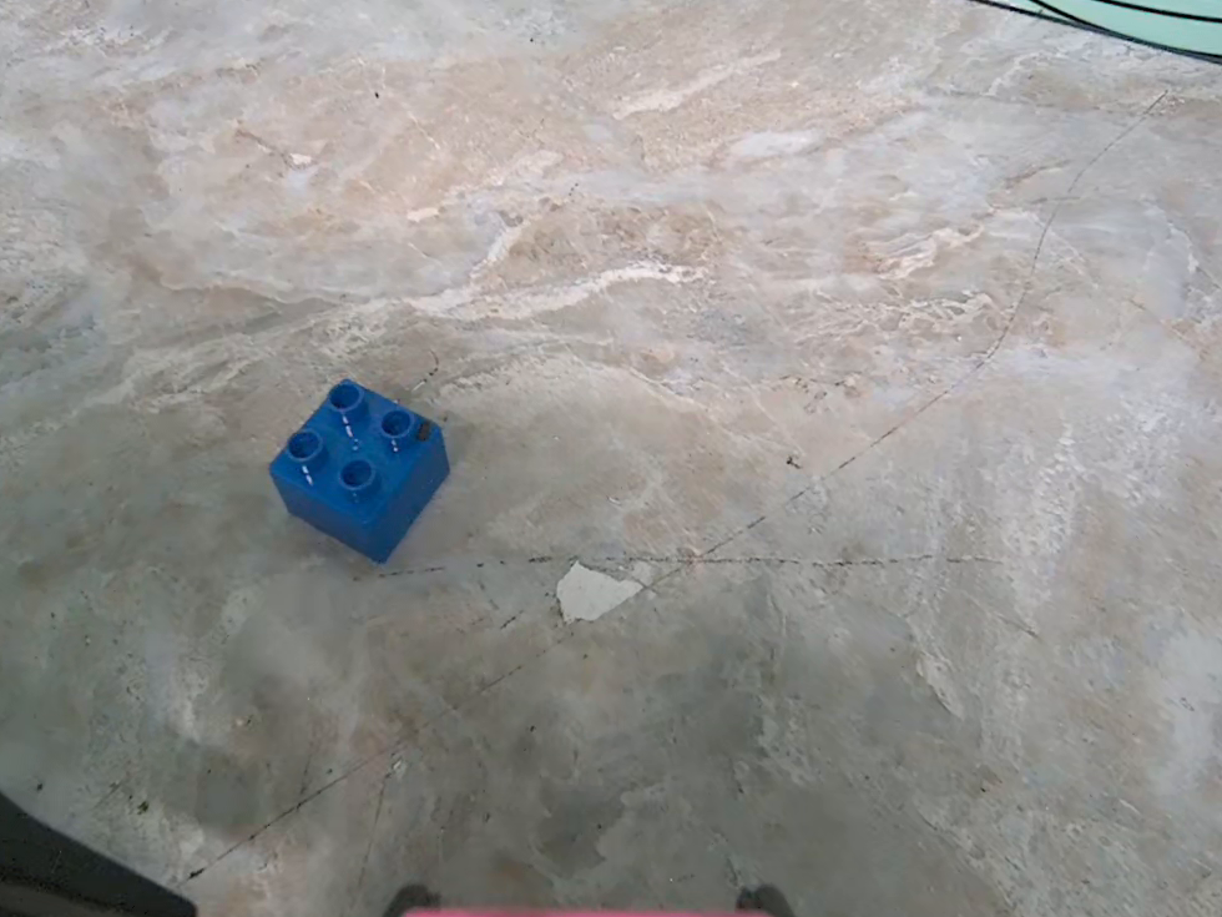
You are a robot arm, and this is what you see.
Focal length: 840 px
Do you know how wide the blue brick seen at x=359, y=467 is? 3.6cm or so.
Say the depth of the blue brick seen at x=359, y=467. Roughly 21.1cm from the viewpoint.
